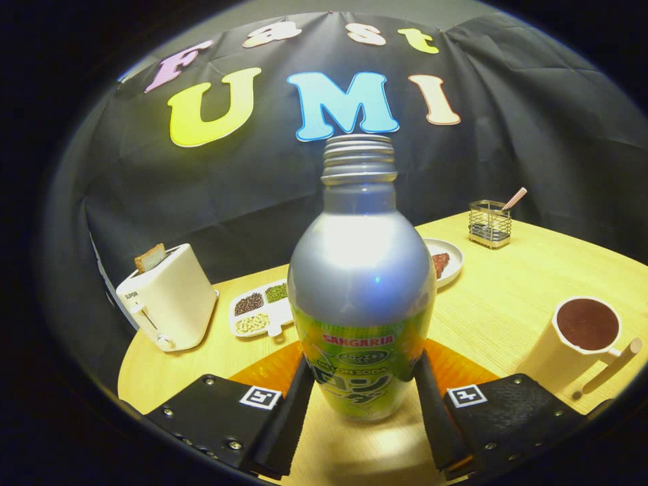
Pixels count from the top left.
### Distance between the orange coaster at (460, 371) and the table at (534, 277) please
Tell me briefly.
That's roughly 32.4cm.

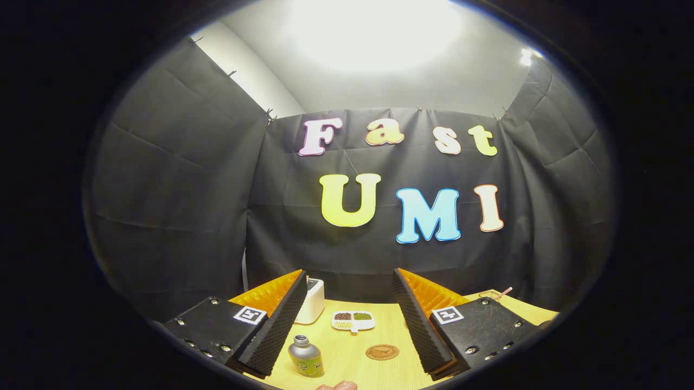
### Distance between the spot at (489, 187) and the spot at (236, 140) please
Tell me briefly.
That's roughly 153.5cm.

